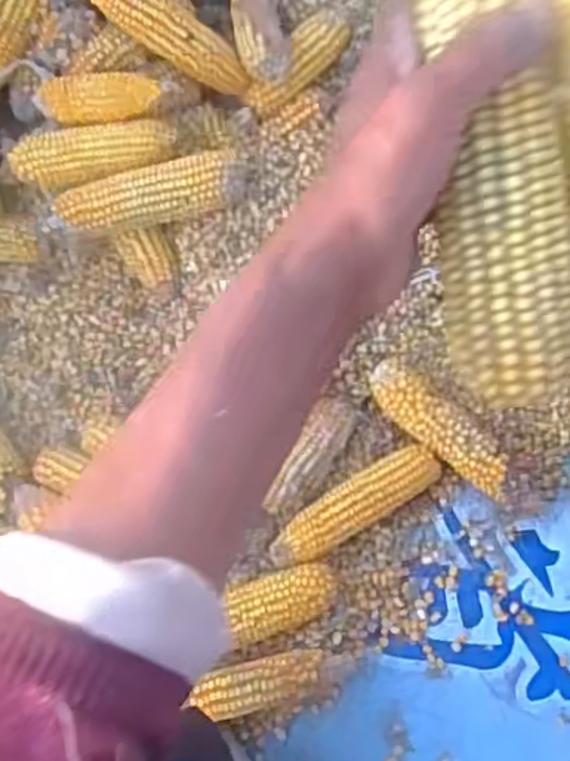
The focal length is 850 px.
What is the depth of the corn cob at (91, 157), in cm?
74.6
